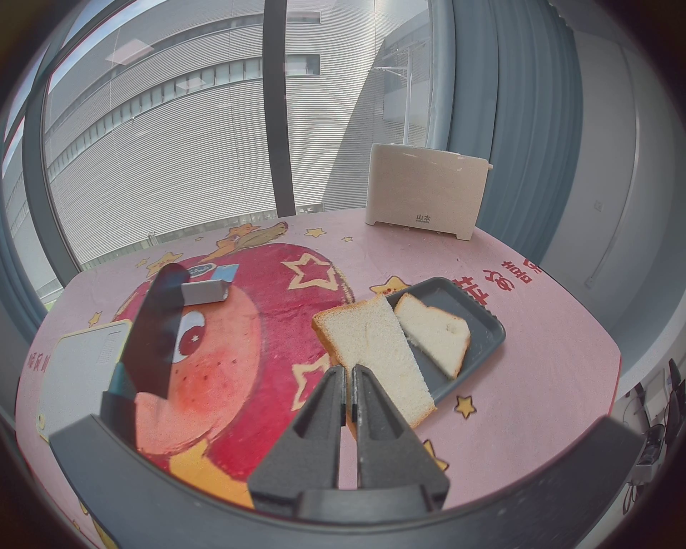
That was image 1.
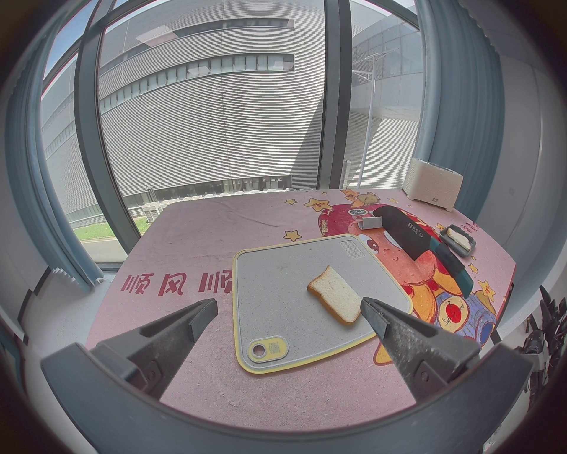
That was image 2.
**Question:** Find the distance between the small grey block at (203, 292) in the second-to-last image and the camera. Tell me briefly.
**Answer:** Roughly 0.191 m.

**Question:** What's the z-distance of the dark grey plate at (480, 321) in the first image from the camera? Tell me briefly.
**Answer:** Roughly 0.173 m from the viewpoint.

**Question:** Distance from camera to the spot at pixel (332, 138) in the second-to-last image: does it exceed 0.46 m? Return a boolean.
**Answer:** True

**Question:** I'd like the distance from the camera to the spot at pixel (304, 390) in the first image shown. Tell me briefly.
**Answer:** 0.129 m or so.

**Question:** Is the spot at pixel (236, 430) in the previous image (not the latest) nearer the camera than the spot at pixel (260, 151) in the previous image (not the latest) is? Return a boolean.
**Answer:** True

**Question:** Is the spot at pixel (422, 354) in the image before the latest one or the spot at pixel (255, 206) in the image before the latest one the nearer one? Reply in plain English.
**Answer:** the spot at pixel (422, 354) in the image before the latest one

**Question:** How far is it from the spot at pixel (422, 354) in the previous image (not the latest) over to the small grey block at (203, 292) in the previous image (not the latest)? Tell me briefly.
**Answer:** Estimated: 0.244 m.

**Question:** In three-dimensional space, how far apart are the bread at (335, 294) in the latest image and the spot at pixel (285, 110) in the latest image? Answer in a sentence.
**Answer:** My estimate is 0.817 m.

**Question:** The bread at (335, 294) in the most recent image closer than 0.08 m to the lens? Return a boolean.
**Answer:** False

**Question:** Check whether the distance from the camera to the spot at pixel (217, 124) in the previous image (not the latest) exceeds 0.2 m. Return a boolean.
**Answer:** True

